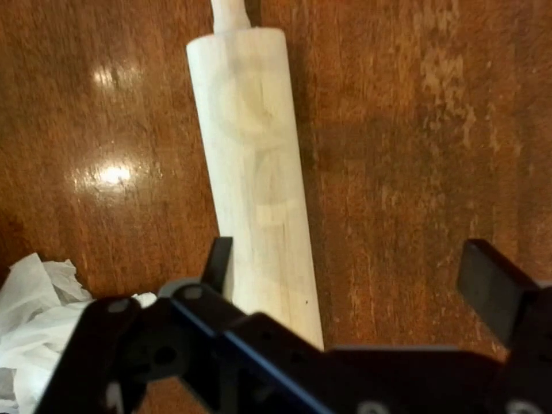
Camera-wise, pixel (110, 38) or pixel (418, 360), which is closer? The nearer one is pixel (418, 360).
